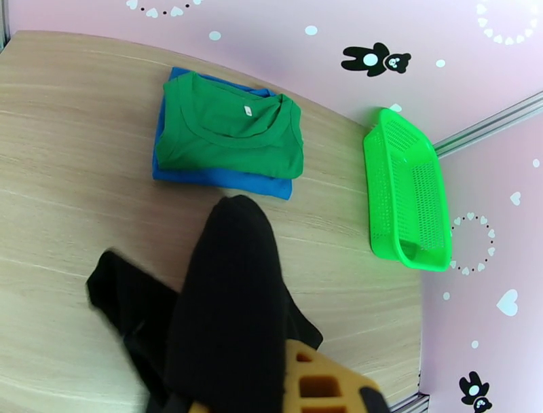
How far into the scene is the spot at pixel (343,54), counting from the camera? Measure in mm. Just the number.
480

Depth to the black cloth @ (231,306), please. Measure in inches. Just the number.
2.7

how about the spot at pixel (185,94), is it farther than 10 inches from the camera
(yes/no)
Yes

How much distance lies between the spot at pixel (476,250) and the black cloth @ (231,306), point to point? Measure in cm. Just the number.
77.7

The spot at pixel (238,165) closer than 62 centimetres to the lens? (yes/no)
Yes

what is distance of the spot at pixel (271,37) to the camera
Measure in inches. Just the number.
17.6

